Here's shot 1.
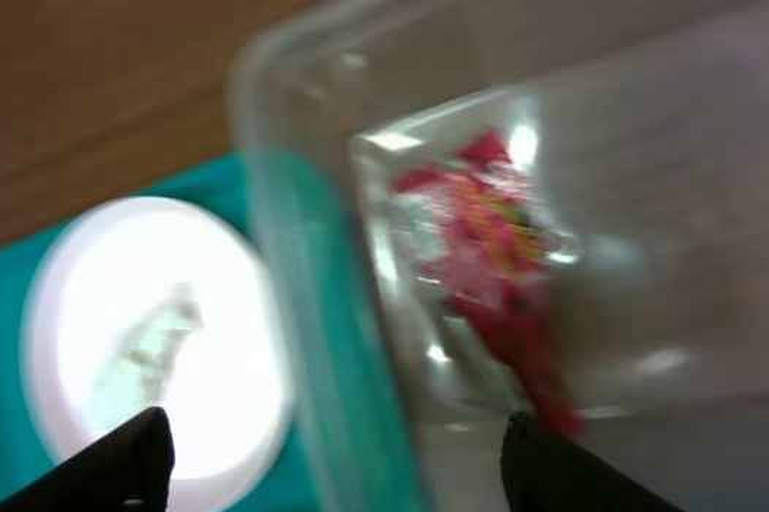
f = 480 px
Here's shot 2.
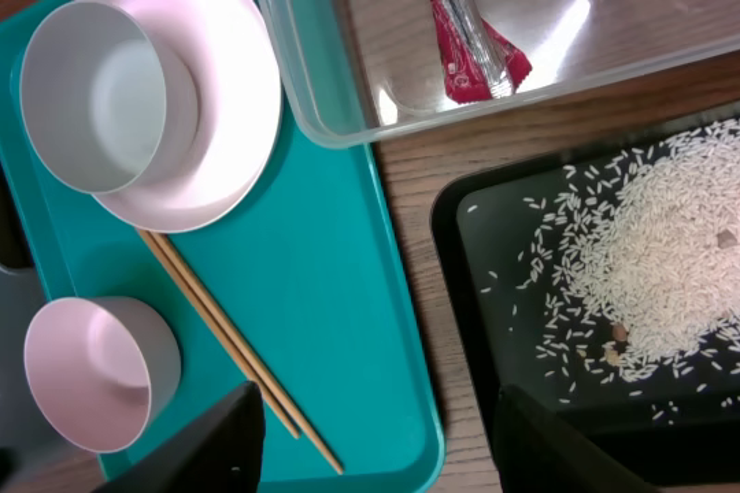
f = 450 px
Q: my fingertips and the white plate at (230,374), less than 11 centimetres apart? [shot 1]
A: no
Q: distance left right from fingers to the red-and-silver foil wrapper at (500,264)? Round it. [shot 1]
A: right 8 centimetres
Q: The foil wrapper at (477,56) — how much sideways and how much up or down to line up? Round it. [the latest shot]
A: right 5 centimetres; up 6 centimetres
